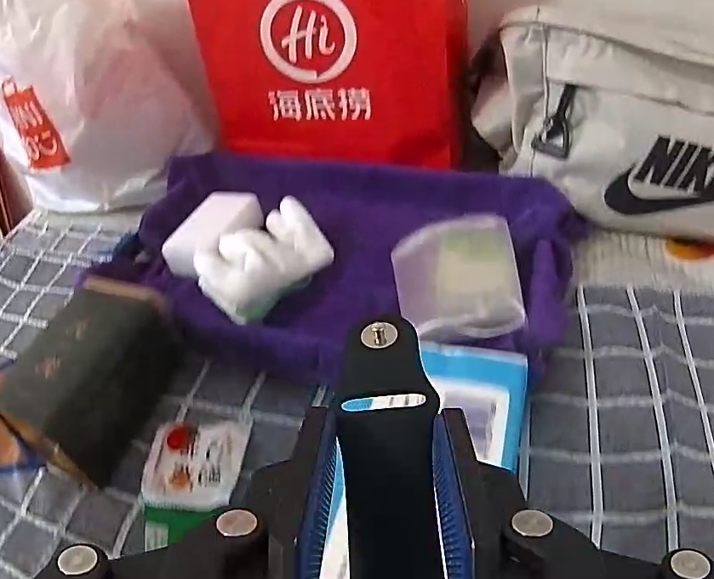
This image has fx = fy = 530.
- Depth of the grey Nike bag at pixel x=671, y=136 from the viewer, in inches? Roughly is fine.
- roughly 13 in
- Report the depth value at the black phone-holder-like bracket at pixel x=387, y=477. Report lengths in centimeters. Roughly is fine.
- roughly 11 cm
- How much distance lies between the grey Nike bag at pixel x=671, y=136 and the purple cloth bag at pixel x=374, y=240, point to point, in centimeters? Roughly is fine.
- roughly 26 cm
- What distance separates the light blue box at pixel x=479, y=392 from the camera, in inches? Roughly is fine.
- roughly 9 in
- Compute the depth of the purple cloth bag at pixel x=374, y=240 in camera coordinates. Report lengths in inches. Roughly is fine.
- roughly 17 in
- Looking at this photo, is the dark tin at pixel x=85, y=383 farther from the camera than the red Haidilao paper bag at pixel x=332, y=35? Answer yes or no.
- no
